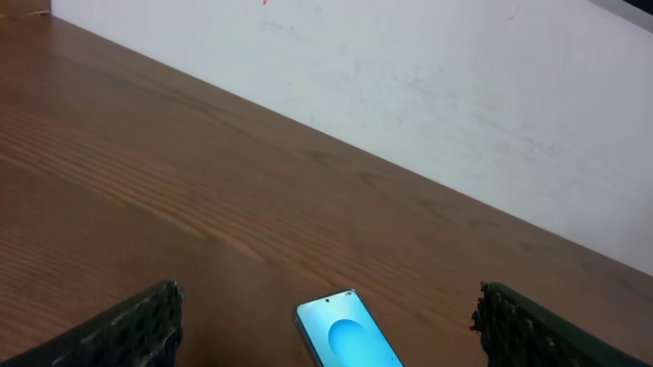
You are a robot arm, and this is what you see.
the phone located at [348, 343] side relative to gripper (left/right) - Right.
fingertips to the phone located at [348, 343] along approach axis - 11.6 centimetres.
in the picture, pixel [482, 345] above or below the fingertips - Below.
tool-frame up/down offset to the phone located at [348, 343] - Down: 16.5 centimetres.
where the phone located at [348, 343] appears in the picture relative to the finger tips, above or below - Below.
